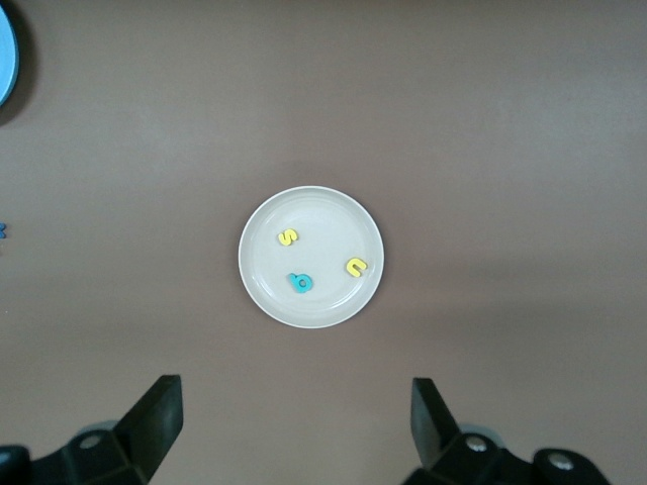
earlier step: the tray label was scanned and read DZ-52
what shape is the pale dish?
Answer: round
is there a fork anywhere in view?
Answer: no, there isn't one
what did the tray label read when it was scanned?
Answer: the tray label read DZ-52.
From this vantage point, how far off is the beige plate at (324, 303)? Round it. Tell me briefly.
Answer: The range from the camera to the beige plate at (324, 303) is 0.56 m.
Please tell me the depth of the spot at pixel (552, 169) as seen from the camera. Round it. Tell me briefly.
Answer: The spot at pixel (552, 169) is at a depth of 0.53 m.
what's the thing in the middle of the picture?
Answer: a plate with small letters on it
